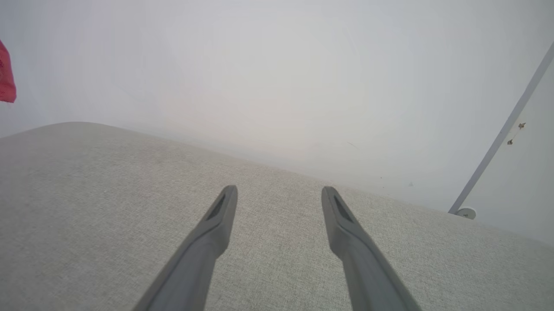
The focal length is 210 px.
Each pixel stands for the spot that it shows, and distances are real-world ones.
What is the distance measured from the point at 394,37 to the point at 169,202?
0.434m

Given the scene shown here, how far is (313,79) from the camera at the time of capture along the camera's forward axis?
42.6cm

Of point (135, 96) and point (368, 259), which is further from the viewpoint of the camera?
point (135, 96)

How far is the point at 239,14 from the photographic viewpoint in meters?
0.411

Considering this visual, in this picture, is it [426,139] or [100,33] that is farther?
[100,33]

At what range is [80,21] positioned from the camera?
52.8cm

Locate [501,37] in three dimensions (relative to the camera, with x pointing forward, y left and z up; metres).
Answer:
(0.313, -0.354, 0.185)

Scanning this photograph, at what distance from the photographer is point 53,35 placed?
0.568 meters

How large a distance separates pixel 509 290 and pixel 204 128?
0.594 metres

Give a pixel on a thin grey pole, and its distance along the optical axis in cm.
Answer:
(492, 151), 40.4 cm

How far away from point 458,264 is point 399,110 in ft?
0.883

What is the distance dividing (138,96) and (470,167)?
0.794m

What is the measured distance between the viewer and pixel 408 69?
0.371m

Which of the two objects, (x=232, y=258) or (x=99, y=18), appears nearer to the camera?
(x=232, y=258)

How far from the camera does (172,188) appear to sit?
29.7 cm

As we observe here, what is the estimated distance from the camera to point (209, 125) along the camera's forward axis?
54.8 centimetres

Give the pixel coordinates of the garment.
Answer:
[6,73]

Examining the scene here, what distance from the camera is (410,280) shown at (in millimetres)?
209

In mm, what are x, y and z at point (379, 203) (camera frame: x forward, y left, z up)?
(326, -159, -75)
